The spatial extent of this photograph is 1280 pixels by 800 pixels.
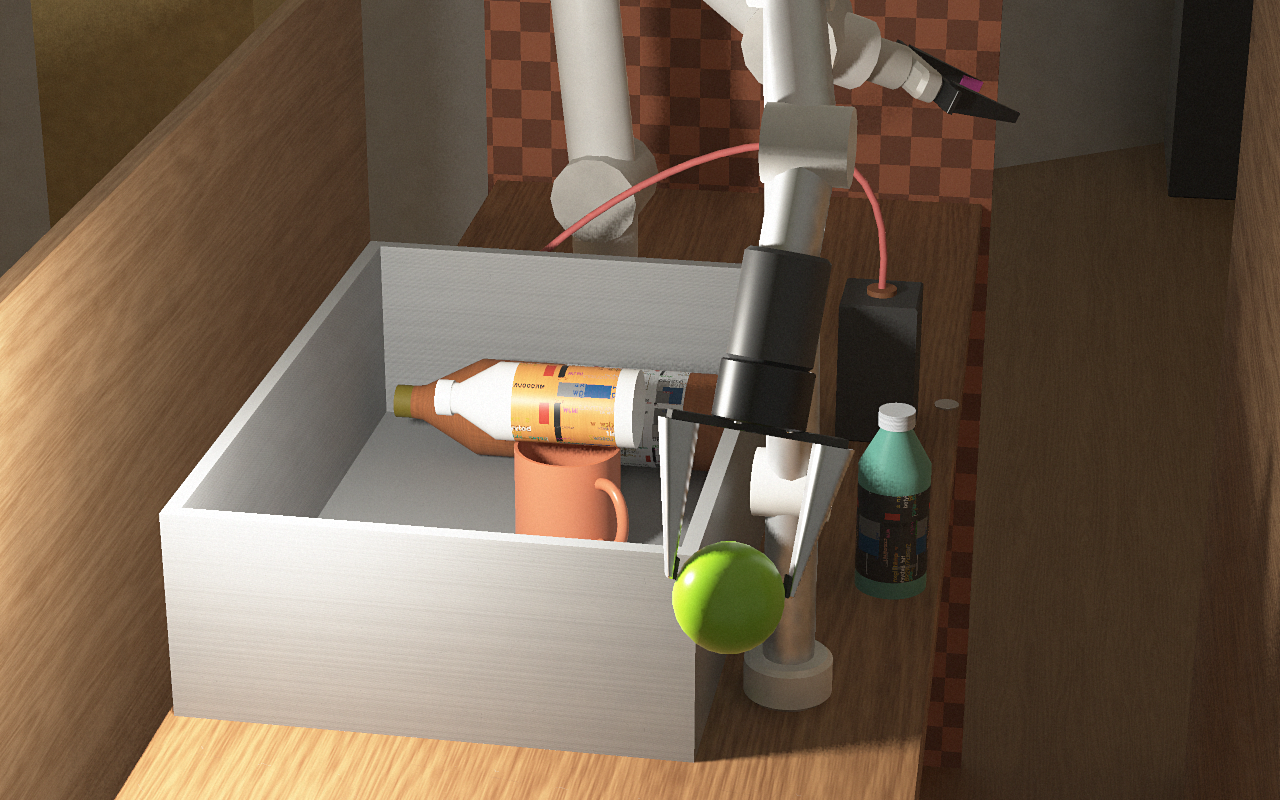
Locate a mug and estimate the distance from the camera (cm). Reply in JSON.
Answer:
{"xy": [569, 491], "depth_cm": 228.7}

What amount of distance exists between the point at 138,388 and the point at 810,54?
0.936 m

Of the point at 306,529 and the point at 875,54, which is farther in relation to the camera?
the point at 875,54

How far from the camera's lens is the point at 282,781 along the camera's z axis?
201.6 cm

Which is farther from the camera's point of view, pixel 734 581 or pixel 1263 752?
pixel 1263 752

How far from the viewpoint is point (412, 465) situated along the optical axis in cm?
251.9

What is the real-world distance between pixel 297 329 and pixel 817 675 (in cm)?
110.6

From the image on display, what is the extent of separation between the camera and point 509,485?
2.480m

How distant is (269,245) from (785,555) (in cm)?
101.3

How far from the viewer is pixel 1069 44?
566.2cm

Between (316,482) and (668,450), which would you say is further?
(316,482)

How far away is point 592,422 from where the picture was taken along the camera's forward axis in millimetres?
2280

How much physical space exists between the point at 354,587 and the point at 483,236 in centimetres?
110.9

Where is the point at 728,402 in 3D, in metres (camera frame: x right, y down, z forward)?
(0.056, 0.002, 1.758)

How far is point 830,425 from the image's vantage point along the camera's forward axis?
2612 millimetres

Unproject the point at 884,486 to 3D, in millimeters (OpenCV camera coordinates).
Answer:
(198, 70, 2245)

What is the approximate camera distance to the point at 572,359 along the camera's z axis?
8.460 ft

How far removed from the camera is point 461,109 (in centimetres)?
512.7
